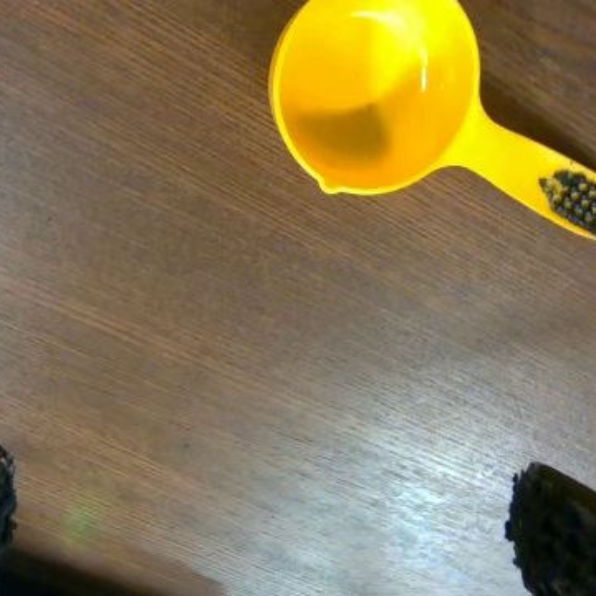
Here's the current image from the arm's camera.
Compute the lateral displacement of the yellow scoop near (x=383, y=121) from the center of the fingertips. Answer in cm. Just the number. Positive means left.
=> -4.0
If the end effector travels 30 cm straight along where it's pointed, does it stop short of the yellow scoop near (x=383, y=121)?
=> no
